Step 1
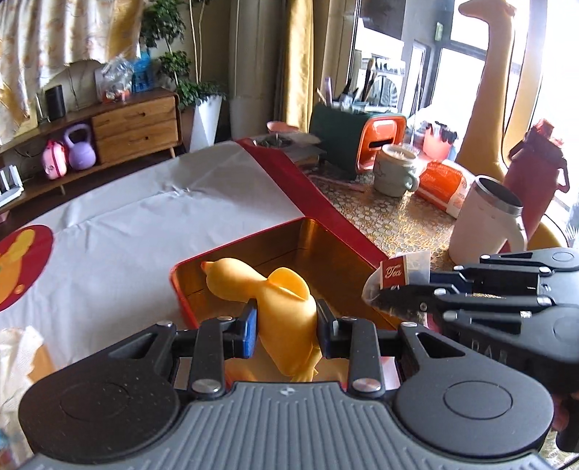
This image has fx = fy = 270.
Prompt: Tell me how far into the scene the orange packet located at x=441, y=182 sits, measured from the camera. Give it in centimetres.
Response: 49.5

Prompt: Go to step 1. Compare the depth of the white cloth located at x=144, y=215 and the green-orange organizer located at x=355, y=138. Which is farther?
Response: green-orange organizer

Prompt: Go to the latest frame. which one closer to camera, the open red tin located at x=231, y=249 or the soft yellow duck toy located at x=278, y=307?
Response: soft yellow duck toy

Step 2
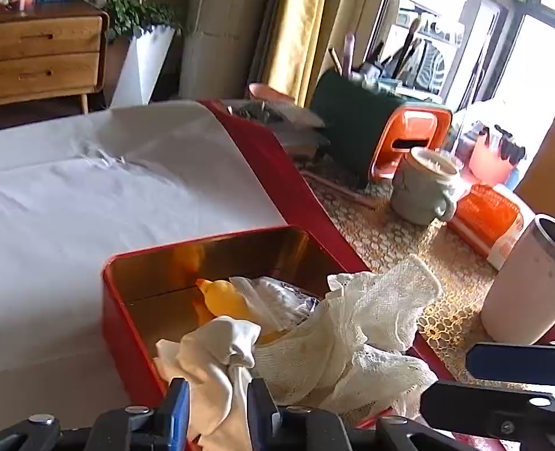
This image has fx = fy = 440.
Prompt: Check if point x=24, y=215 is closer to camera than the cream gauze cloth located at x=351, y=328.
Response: no

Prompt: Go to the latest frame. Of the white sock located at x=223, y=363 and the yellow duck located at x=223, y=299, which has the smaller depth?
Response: white sock

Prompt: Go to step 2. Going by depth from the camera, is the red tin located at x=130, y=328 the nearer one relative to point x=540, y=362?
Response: no

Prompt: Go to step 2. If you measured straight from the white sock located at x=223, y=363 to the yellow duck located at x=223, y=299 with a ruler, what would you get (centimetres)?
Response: 8.4

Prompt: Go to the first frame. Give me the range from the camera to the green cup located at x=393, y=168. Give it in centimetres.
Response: 48.1

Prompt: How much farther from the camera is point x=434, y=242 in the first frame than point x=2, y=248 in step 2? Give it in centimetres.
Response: 7.3

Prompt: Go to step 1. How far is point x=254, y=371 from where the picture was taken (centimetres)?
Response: 23.7

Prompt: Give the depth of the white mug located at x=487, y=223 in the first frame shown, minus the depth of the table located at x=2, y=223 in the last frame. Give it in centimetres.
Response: -6.8

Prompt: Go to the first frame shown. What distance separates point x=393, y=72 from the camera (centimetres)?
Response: 184.7

